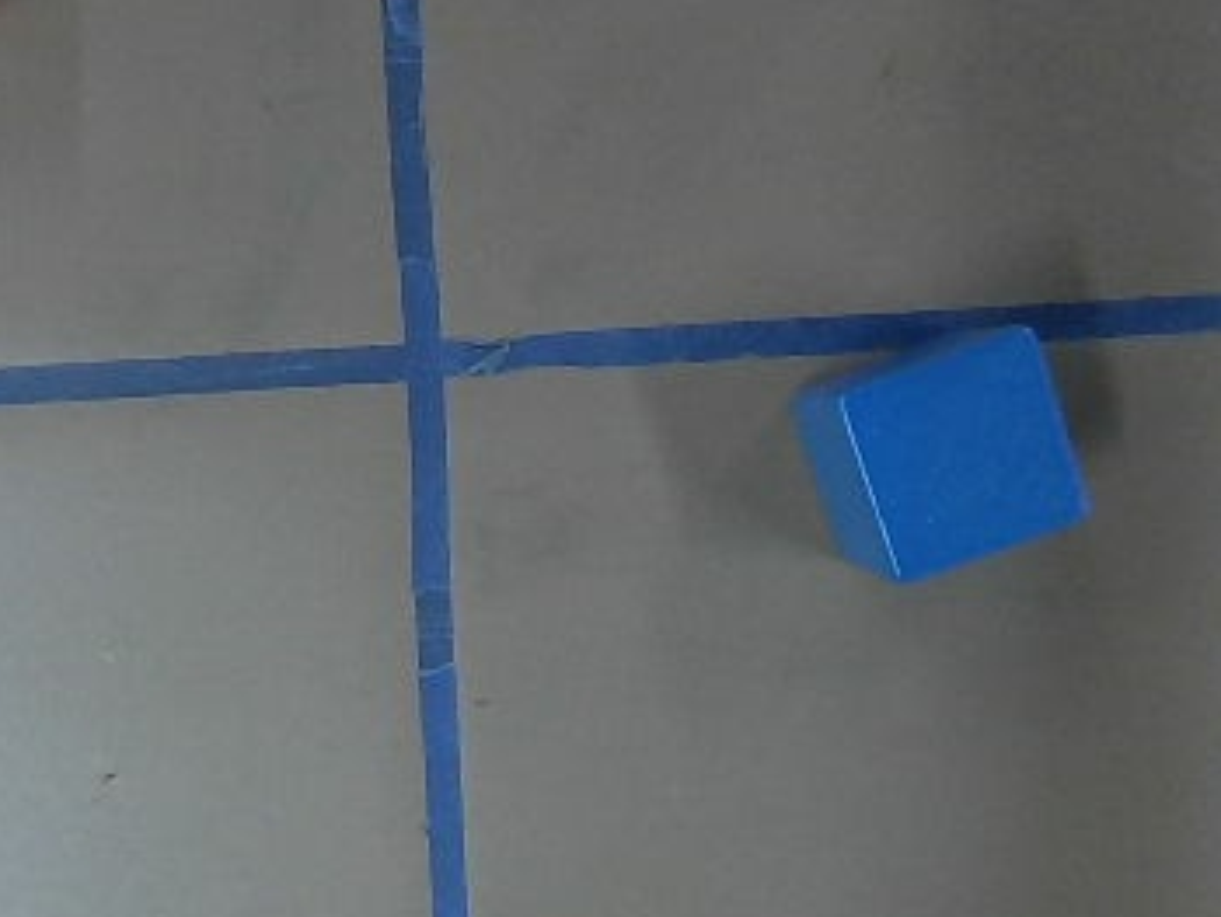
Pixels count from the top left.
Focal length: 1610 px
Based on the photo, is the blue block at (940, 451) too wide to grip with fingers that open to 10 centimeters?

no

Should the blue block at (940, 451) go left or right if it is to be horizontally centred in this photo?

left

